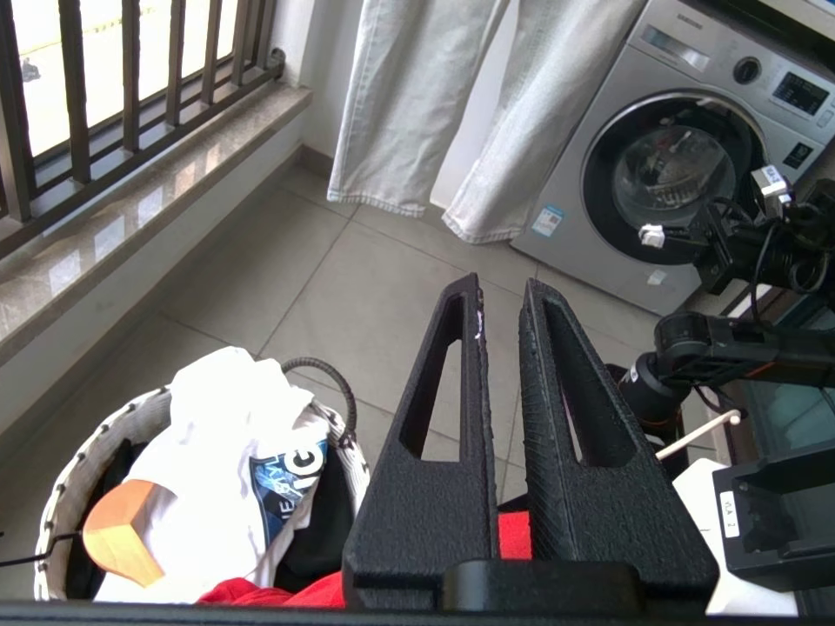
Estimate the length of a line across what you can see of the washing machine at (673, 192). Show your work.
Actual span ≈ 77.5 cm
Edge pixels: (616, 294), (762, 35)
Span in the image = √((762 − 616)² + (294 − 35)²) = 297 px
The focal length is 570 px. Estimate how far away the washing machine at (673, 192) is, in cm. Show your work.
Depth = focal length × actual span / span in the image = 570 × 77.5 / 297 = 148.7 cm
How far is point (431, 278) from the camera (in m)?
1.587
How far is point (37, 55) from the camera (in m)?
0.778
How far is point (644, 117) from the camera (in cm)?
143.8
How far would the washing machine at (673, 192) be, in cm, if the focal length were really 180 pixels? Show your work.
Depth = focal length × actual span / span in the image = 180 × 77.5 / 297 = 47.0 cm
